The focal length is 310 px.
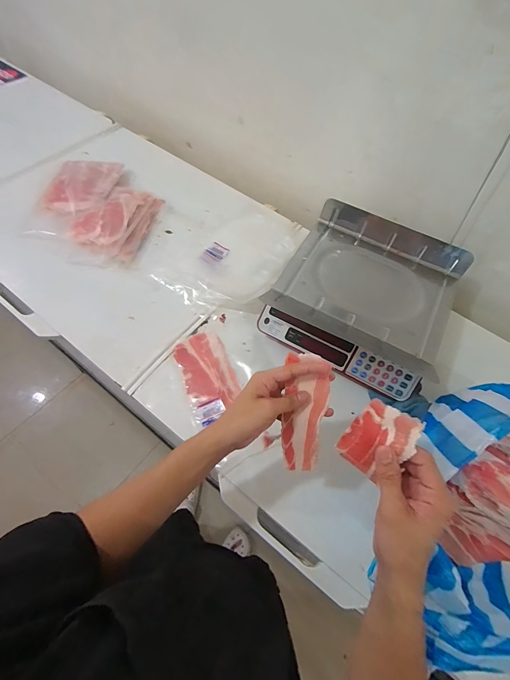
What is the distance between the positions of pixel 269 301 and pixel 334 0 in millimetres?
617

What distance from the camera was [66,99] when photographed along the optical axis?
54.42 inches

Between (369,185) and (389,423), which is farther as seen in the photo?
(369,185)

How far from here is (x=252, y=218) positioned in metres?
0.882

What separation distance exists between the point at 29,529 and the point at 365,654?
0.399 m

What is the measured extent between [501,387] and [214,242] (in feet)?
2.318

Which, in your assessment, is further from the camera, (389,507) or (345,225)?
(345,225)

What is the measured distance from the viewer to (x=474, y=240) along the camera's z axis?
2.339 feet

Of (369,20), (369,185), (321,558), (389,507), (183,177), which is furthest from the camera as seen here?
(183,177)

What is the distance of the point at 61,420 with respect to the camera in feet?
5.183

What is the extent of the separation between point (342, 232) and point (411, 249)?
0.161 metres

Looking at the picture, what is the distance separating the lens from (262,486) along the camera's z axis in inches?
22.63

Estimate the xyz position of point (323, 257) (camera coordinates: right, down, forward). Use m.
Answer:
(0.157, -0.187, 0.701)

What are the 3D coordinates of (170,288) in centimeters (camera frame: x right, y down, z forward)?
(-20.6, -12.6, 75.2)

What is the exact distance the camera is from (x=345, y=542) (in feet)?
1.783

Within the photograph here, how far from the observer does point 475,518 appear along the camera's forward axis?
0.462 metres

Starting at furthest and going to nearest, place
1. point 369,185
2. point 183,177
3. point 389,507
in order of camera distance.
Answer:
point 183,177
point 369,185
point 389,507

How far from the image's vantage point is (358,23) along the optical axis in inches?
23.96

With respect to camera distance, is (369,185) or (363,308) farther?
(369,185)

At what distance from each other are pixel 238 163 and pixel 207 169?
13.8 cm

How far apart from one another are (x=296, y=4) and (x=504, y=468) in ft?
3.165

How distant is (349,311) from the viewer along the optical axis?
25.22 inches

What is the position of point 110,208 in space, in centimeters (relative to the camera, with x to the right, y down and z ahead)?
(-37.8, -34.2, 80.5)
